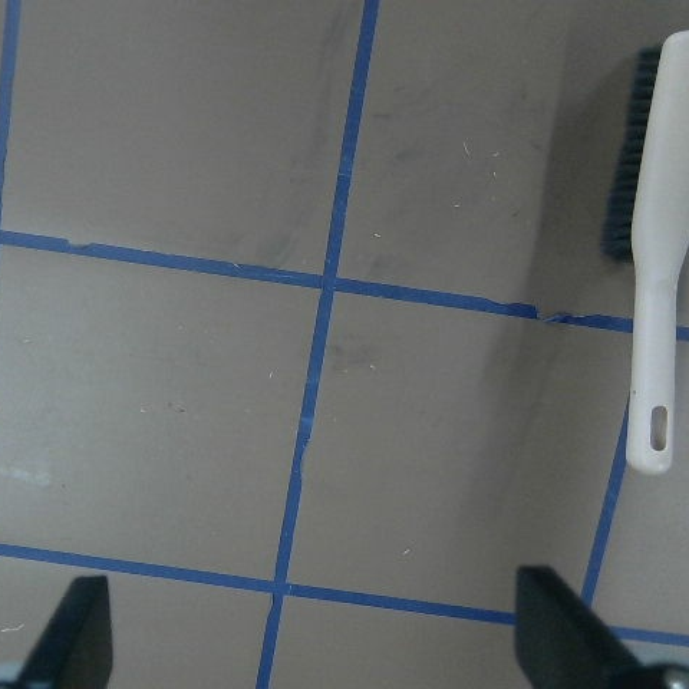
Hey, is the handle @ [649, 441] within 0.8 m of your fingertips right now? yep
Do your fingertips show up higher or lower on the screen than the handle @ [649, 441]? lower
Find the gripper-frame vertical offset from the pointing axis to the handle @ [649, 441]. 0.026 m down
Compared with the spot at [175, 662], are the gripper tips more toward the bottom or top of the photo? top
